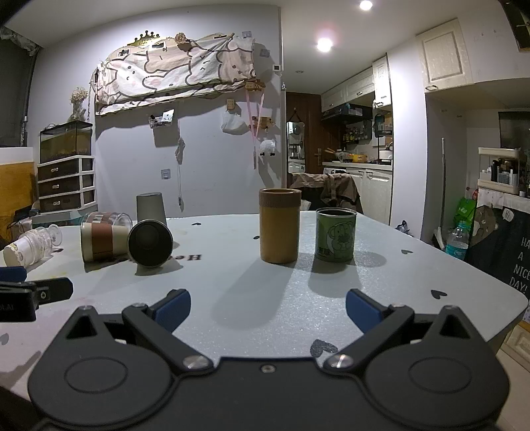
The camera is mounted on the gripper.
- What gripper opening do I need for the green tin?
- 6.8 centimetres.
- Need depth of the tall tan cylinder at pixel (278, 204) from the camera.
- 39.8 centimetres.
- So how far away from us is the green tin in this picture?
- 40.2 centimetres.
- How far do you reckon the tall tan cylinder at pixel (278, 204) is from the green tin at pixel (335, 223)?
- 10.1 centimetres.
